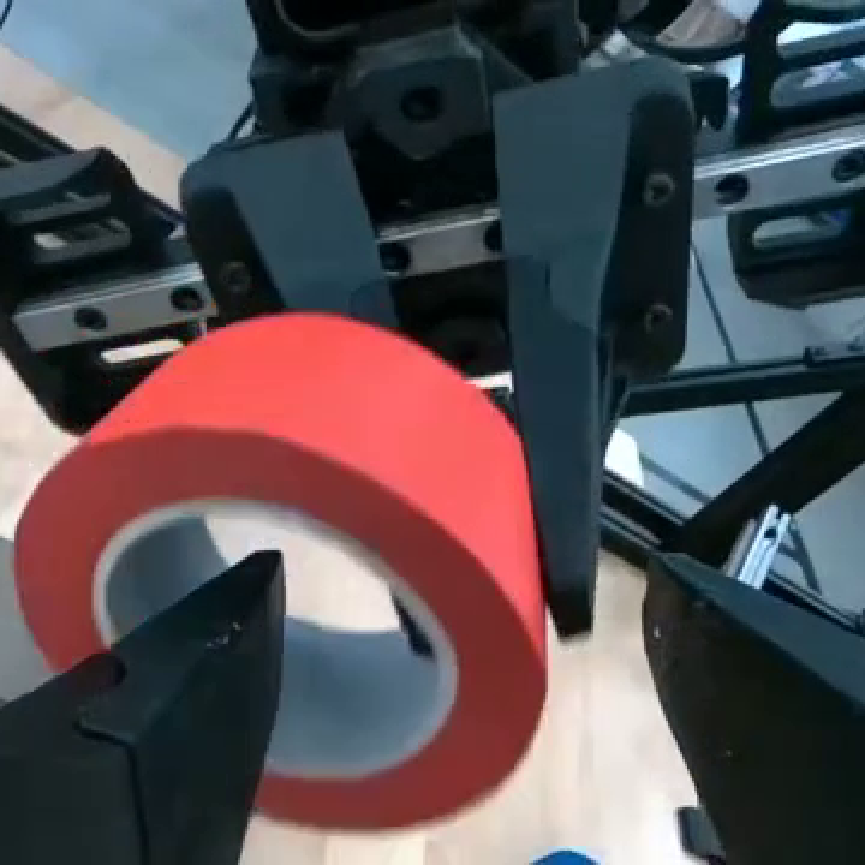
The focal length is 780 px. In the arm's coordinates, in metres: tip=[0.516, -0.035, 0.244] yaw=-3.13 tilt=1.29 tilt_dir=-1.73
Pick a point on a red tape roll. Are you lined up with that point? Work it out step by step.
Red tape roll: pixel (301, 416)
Going straight down, the gripper lands at: (457, 576)
Gap right in the image ≈ -0.035 m
Gap up in the image ≈ -0.014 m, after correcting for the viewing angle (in raw pixels, the point is above the landing spot)
Image right, in the arm's axes = (cos(yaw), sin(yaw)) = (cos(-3.13), sin(-3.13)) = (-1.000, -0.012)
Image up, in the arm's axes = (-sin(yaw), cos(yaw)) = (0.012, -1.000)
Move = gap right · image right + gap up · image up = -0.035 · (-1.000, -0.012) + (-0.014) · (0.012, -1.000) = (0.035, 0.014) m
New position = tip + move = (0.516, -0.035) + (0.035, 0.014) = (0.551, -0.021) m
Distance to move = √(0.035² + 0.014²) = 0.038 m
Lined up (within 0.02 m)? 0.038 ≥ 0.02, so no
